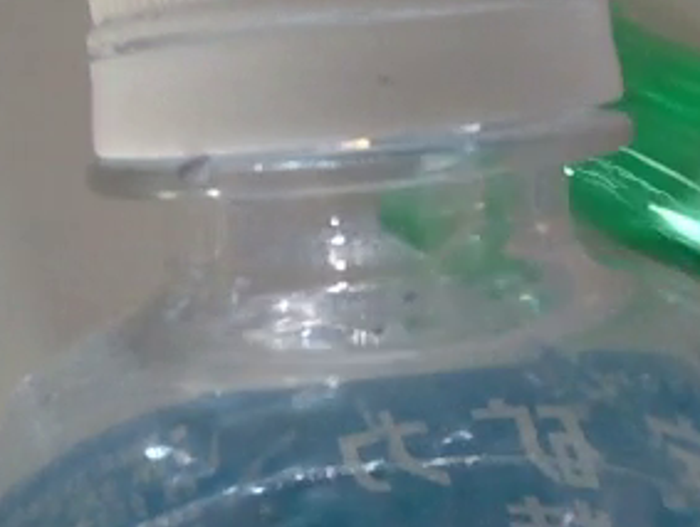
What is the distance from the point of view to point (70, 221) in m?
0.26

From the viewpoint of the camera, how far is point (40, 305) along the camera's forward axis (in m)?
0.26

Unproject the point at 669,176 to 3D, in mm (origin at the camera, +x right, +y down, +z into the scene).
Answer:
(86, -23, 257)

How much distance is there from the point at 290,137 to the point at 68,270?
0.18 metres

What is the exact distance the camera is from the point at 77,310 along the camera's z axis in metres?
0.26

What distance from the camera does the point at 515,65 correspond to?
0.309 feet

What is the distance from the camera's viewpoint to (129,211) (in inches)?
10.34

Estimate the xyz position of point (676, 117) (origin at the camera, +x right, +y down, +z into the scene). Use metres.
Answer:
(0.087, -0.039, 0.254)

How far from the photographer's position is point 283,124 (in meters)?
0.09

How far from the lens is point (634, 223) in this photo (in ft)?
0.88

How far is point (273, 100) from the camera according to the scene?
89 mm

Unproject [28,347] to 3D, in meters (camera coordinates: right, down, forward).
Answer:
(-0.082, 0.021, 0.254)

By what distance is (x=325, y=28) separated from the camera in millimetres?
90
